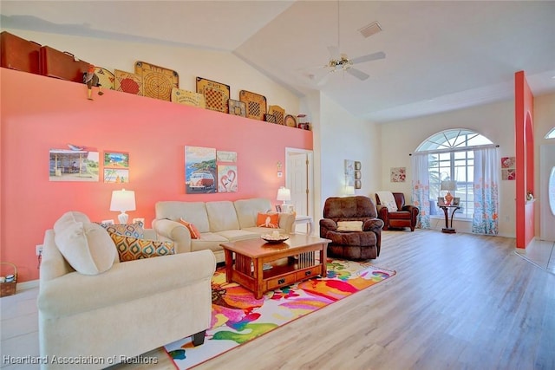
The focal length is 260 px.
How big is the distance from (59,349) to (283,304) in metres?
1.79

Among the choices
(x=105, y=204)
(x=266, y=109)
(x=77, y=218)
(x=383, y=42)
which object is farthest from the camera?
(x=266, y=109)

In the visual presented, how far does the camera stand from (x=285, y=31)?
4.57 meters

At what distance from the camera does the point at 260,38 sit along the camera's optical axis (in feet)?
16.0

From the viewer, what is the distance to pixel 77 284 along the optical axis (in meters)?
1.50

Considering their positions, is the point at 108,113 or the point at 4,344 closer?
the point at 4,344

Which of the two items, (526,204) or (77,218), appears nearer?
(77,218)

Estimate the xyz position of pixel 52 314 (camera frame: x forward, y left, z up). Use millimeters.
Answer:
(1443, 1253, -724)

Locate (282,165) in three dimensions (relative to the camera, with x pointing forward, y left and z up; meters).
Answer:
(6.08, -0.11, 0.47)

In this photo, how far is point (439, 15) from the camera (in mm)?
3711

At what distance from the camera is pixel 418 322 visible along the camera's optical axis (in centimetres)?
232

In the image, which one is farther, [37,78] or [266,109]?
[266,109]

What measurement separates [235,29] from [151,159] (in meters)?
2.67

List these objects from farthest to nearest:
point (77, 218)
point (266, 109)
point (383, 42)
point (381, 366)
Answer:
point (266, 109), point (383, 42), point (77, 218), point (381, 366)

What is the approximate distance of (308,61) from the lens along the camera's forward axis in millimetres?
5250

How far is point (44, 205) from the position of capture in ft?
10.8

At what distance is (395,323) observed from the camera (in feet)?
7.55

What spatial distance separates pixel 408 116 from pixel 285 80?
3916 mm

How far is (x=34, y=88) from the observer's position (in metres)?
3.24

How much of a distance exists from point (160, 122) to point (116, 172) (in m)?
1.06

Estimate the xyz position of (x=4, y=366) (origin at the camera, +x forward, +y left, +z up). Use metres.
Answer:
(1.79, 1.88, -1.26)

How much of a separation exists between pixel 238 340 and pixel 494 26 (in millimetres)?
5193

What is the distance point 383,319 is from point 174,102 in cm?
442
